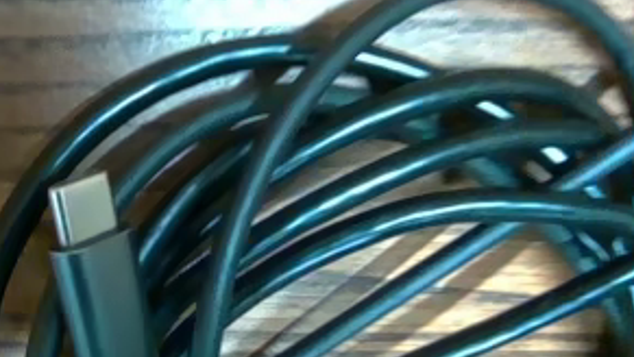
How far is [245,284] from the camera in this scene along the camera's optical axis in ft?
0.352

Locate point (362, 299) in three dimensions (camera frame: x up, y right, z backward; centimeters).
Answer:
(-2.1, 0.7, -12.1)

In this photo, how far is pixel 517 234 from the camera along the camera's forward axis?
0.422 feet

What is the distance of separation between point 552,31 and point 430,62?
2.2 cm

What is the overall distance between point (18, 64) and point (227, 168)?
0.108ft

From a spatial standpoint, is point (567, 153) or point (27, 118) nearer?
point (27, 118)

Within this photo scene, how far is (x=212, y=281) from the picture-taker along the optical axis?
9.6 centimetres

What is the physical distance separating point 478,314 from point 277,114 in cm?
5.5

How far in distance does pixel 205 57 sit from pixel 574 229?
6.7 cm

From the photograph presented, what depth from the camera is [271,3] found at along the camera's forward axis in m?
0.107

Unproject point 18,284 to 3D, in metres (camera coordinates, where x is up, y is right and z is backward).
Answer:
(-0.016, -0.045, -0.100)

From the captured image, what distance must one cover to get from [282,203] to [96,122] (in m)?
0.031

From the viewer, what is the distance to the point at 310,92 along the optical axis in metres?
0.104

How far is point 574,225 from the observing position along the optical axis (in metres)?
0.119

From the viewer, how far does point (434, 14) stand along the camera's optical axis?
0.379 ft

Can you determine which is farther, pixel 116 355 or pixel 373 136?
pixel 373 136

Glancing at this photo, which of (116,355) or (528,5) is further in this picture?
(528,5)

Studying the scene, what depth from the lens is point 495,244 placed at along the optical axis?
12.8 cm

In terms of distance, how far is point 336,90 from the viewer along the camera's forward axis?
111 mm

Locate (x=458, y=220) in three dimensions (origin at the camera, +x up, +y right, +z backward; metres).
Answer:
(-0.007, 0.021, -0.113)
